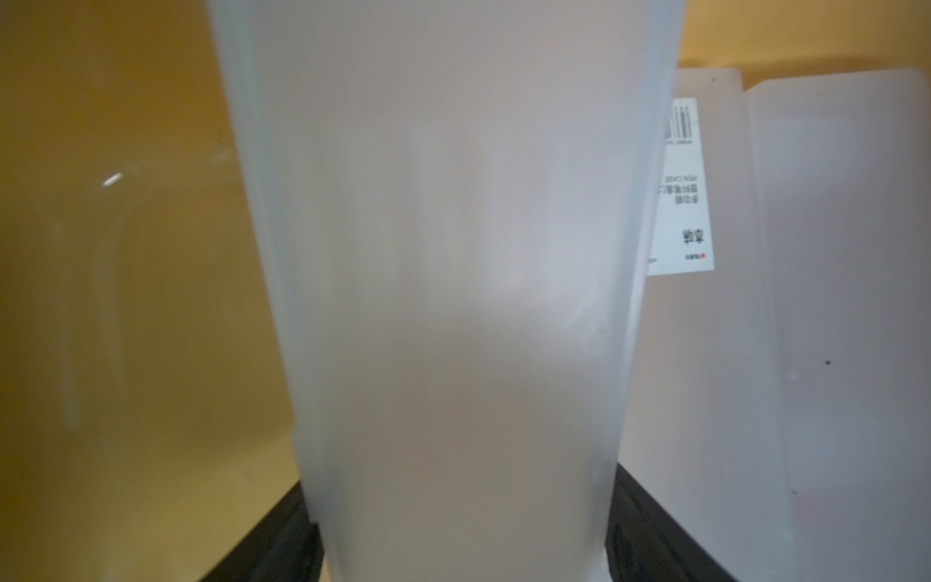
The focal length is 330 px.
How far must the fingertips go to be at the barcode sticker near [680, 251]?
1: 9 cm
2: 19 cm
=> 1
